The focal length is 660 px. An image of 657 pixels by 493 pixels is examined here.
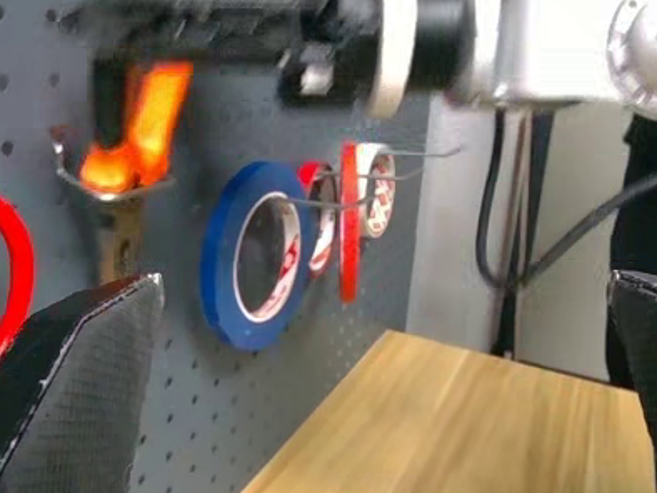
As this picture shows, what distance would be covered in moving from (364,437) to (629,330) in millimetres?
466

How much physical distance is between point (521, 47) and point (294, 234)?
218 mm

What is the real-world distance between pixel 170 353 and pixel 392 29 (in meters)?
0.217

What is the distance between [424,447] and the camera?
1.764ft

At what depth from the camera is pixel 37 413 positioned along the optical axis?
0.065 metres

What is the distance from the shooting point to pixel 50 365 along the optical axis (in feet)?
0.228

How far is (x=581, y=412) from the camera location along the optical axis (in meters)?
0.613

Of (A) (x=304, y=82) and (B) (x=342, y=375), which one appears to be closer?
(A) (x=304, y=82)

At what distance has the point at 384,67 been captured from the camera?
23.9cm

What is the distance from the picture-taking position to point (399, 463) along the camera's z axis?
1.691 ft

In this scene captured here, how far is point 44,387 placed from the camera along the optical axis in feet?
0.220

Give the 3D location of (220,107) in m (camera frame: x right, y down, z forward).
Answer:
(-0.059, -0.077, 0.362)

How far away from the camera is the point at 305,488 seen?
47.8cm

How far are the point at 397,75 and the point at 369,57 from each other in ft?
0.041

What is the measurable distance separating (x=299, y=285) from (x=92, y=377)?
38.2cm

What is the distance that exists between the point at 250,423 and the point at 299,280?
0.109 meters

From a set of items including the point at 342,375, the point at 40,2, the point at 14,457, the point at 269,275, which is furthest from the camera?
the point at 342,375

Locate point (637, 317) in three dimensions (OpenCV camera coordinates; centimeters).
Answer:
(4.6, 1.1, 9.8)

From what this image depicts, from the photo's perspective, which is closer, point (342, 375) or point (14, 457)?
point (14, 457)

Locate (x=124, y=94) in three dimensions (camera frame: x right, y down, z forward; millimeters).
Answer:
(-79, -59, 253)

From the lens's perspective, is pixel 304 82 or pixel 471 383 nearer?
pixel 304 82

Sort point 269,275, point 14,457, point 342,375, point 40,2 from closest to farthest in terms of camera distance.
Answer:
1. point 14,457
2. point 40,2
3. point 269,275
4. point 342,375

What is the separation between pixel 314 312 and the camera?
54.5cm
